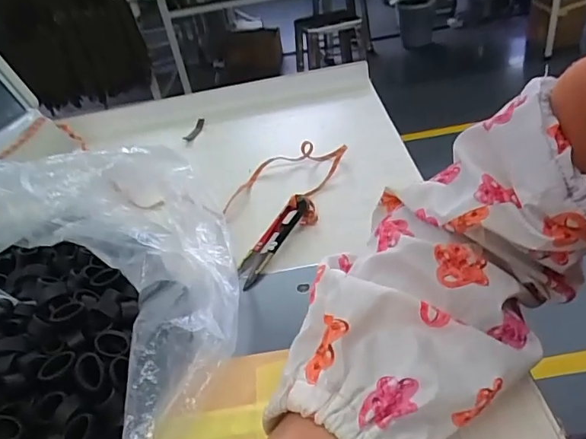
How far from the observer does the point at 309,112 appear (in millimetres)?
593

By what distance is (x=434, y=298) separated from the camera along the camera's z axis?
24.0 centimetres

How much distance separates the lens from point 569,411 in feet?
1.431

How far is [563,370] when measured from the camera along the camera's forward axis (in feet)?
1.477

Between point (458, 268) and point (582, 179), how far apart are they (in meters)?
0.070

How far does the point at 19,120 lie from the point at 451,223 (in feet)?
1.661

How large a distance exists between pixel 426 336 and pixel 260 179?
0.300m

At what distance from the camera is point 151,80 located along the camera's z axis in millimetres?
2572

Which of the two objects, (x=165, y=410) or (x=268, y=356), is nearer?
(x=165, y=410)

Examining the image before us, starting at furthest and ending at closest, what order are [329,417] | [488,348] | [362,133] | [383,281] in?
[362,133] > [383,281] > [488,348] > [329,417]

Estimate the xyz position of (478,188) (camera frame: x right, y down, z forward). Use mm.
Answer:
(95, -16, 247)

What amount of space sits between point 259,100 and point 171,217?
0.312 meters

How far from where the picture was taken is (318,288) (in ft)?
0.793

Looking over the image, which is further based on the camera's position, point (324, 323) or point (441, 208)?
point (441, 208)

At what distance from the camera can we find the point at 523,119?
0.781ft

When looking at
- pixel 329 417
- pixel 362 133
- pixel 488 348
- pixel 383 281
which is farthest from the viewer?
pixel 362 133

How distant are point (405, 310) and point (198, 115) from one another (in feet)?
1.622

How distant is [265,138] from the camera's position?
23.19 inches

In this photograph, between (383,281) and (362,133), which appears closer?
(383,281)

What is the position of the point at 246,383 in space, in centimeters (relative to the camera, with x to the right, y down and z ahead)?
(-2.8, 9.7, 28.6)

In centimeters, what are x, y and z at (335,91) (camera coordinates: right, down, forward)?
(5.5, -16.3, 62.8)

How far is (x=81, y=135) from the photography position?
2.039 feet

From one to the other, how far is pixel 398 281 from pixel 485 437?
0.091m
